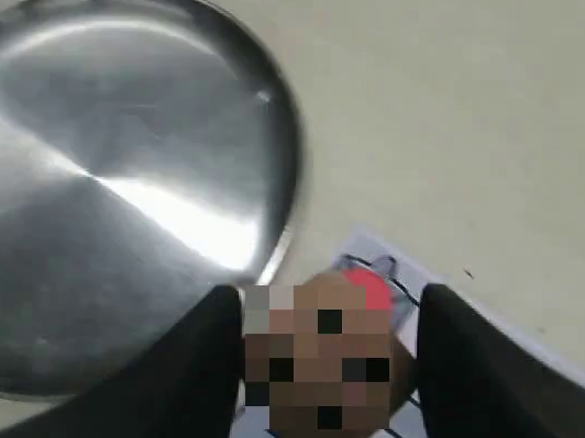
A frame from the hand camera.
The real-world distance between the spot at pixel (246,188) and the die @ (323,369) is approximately 24 centimeters.
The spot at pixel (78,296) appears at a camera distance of 32 centimeters.
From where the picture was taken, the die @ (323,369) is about 9 centimeters away.
